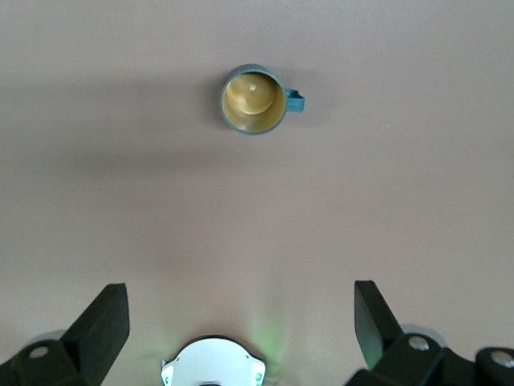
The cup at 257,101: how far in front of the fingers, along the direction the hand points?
40.1 cm

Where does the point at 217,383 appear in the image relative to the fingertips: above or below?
below

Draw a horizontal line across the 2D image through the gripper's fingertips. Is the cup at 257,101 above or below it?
above

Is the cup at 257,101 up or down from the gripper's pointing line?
up

